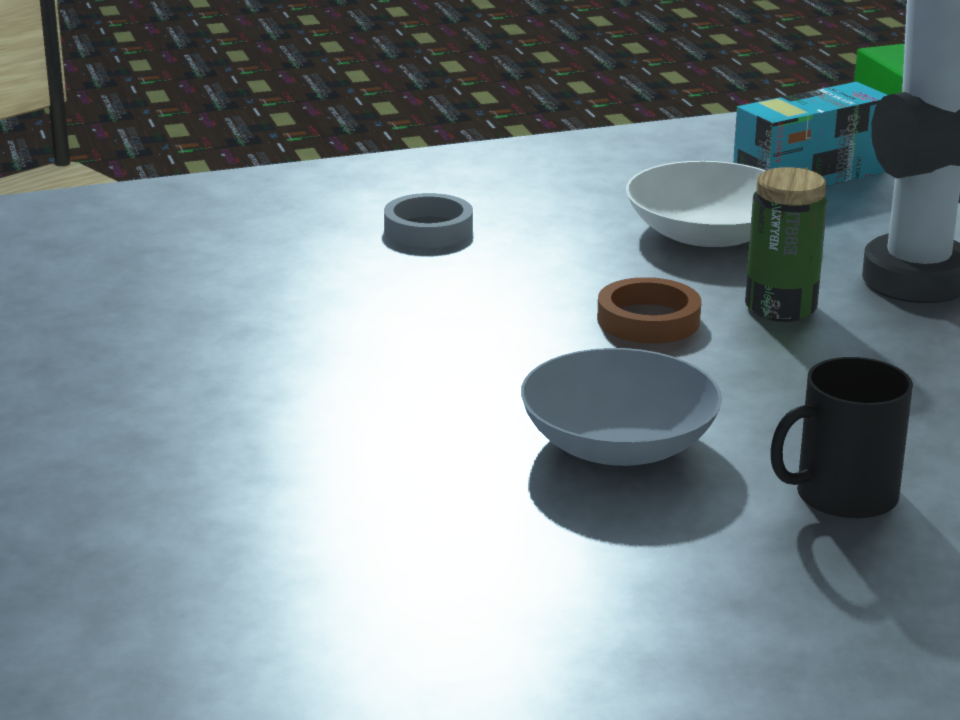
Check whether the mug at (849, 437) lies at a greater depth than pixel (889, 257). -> No
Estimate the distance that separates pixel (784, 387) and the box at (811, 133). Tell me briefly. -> A string stretched from pixel (784, 387) to the box at (811, 133) would measure 0.50 m.
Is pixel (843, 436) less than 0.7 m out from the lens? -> No
